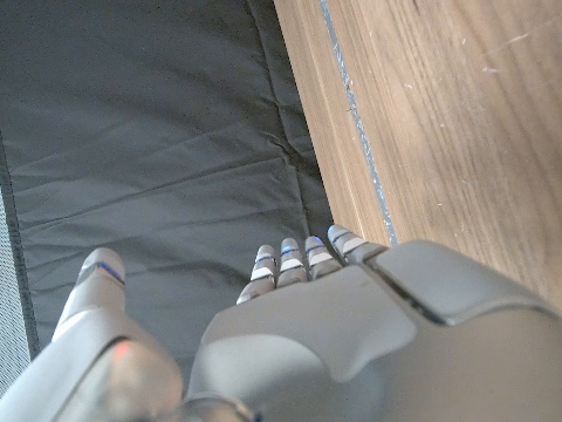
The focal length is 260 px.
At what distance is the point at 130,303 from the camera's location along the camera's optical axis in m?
0.607

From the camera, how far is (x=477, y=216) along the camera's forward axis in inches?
6.88

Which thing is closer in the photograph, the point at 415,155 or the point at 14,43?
the point at 415,155

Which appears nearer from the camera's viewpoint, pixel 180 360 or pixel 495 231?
pixel 495 231

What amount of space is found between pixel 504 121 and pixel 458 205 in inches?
2.37

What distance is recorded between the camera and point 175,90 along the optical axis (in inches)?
24.67

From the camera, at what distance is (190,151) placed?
0.612 m

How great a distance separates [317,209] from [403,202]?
1.102 feet

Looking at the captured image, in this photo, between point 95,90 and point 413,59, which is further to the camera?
point 95,90

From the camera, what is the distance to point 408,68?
7.93 inches

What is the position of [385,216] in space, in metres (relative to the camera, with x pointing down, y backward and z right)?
(0.006, -0.303, 0.112)

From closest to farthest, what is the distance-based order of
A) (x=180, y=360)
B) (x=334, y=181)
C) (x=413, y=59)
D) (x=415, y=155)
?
(x=413, y=59) < (x=415, y=155) < (x=334, y=181) < (x=180, y=360)

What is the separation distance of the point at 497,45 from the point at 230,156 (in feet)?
1.718

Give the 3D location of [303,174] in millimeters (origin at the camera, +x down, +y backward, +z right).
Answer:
(-75, -597, 47)

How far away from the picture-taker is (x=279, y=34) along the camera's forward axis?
2.033 feet

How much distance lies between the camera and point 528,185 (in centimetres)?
13.8

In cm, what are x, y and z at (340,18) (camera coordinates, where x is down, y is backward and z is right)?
(-18.7, -29.0, 6.0)

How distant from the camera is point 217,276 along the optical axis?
60.0 cm

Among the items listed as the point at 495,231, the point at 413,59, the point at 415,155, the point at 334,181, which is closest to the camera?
the point at 495,231

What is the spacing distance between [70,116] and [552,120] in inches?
34.08

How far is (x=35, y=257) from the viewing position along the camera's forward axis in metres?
0.624

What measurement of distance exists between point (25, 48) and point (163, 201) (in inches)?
22.54

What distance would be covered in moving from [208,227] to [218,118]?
241mm
